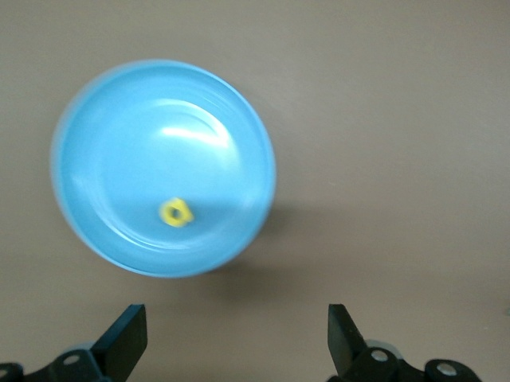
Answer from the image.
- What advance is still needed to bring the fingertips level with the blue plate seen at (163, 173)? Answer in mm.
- 143 millimetres more.
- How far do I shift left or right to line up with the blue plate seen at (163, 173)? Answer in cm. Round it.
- Just about 8 centimetres left.
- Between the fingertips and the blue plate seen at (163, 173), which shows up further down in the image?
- The fingertips are further down in the image.
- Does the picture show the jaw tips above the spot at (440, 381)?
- Yes.
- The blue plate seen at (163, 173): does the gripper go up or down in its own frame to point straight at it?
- Shift up.
